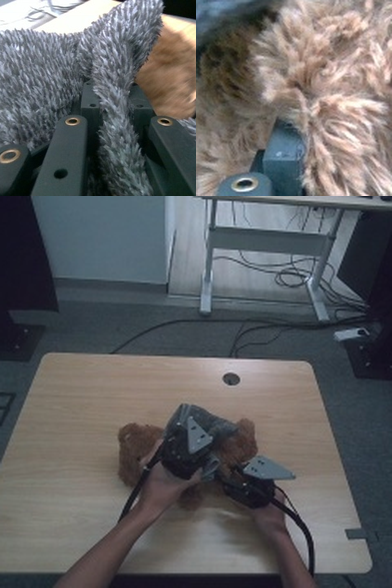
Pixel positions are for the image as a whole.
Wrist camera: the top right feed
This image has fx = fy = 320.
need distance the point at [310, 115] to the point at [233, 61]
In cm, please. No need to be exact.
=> around 3cm
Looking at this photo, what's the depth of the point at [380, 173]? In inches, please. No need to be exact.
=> around 3in
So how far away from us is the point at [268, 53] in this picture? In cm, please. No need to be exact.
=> around 9cm
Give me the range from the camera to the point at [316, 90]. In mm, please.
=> around 81mm
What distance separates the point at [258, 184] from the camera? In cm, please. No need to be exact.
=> around 7cm
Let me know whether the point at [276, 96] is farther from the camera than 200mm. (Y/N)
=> N
